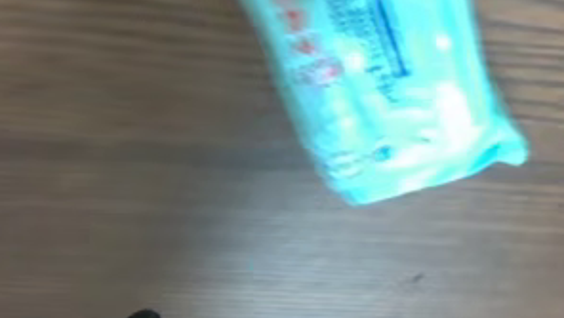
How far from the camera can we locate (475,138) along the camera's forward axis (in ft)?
0.713

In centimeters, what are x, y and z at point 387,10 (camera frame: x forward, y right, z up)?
(19.4, 3.4, 4.8)

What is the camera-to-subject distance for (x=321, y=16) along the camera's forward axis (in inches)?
7.75

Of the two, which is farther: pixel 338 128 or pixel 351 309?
pixel 351 309

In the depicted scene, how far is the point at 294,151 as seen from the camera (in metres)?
0.252

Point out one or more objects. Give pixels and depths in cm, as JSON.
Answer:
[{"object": "packet", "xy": [366, 10], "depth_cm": 19.5}]

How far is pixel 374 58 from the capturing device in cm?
20.3

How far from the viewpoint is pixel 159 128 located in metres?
0.253

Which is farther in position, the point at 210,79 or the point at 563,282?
the point at 563,282

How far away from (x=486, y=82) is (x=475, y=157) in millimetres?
30

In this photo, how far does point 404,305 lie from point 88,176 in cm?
14.8

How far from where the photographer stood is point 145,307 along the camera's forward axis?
0.293m

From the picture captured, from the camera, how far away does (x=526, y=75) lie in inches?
9.03

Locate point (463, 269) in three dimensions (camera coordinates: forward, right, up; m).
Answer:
(0.272, 0.082, -0.050)

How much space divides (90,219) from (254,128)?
0.082 metres

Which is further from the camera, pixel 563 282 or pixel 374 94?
pixel 563 282

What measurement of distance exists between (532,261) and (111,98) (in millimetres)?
191

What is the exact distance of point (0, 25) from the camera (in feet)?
0.787
